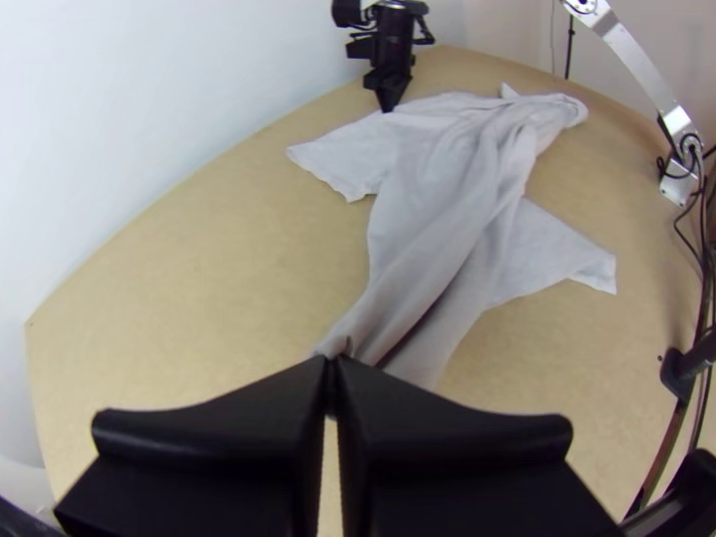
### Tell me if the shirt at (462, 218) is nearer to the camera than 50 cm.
Yes

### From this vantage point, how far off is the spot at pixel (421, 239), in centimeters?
35.3 cm

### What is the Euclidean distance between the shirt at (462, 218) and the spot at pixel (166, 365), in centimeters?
36.5 cm

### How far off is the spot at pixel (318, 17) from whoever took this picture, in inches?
22.8 in

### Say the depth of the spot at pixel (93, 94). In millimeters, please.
360 mm

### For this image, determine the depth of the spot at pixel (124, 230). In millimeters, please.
490 mm

